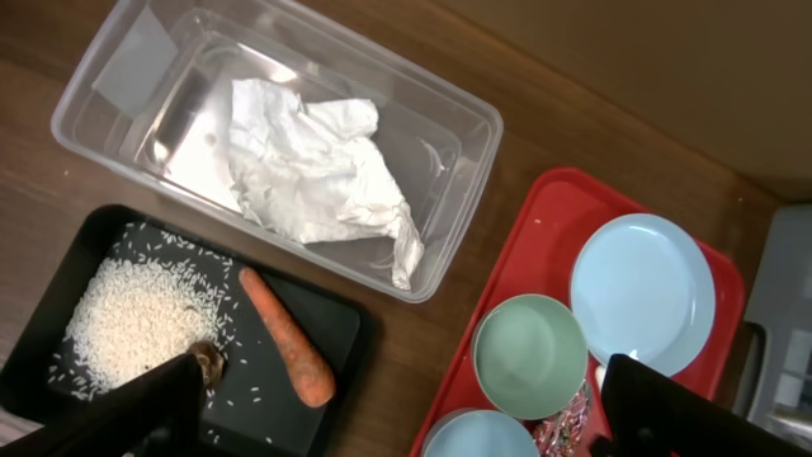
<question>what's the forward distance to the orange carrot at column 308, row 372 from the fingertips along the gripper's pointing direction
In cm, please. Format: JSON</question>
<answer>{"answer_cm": 20.9}</answer>
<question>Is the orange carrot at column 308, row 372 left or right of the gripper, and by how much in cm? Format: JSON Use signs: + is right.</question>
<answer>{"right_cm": -8.9}</answer>
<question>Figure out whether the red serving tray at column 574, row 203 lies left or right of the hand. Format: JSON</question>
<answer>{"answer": "right"}</answer>
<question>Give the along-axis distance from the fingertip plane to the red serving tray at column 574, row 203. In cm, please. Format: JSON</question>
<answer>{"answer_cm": 37.1}</answer>
